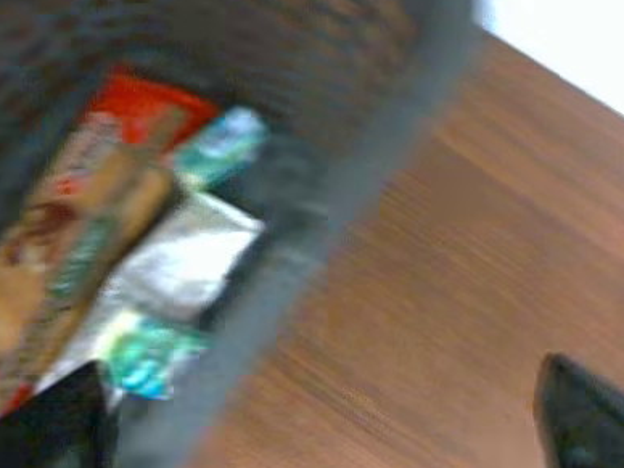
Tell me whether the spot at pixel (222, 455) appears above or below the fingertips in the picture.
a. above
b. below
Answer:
b
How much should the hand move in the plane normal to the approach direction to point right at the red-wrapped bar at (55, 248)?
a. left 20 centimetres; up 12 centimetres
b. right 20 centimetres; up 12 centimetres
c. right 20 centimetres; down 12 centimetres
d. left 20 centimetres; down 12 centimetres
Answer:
d
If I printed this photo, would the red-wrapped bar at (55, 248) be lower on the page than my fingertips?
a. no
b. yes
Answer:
a
